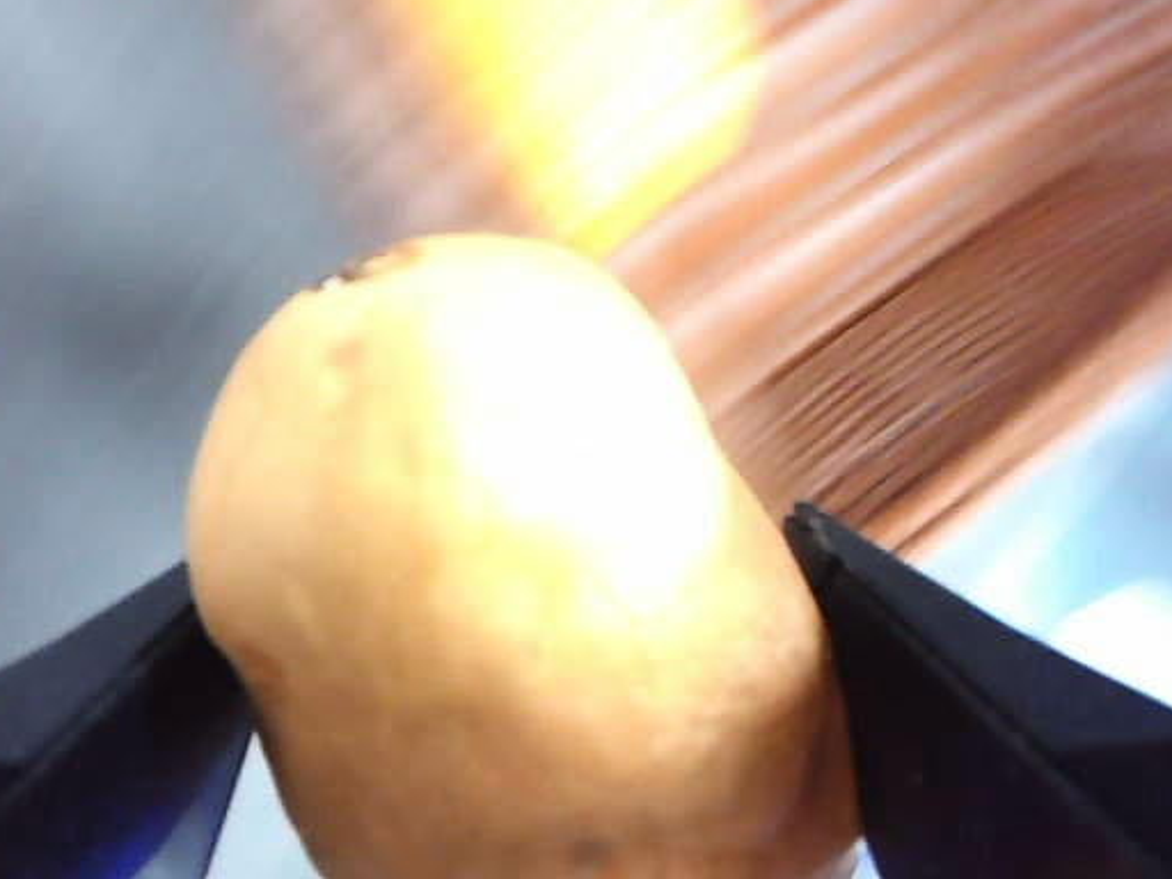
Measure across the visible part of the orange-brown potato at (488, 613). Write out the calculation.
Actual size ≈ 4.9 cm
Opposite edges: (259, 715), (751, 497)
Size in the image = √((751 − 259)² + (715 − 497)²) = 538 px
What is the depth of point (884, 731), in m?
0.105
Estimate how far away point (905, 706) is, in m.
0.100
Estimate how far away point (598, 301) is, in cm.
9.6
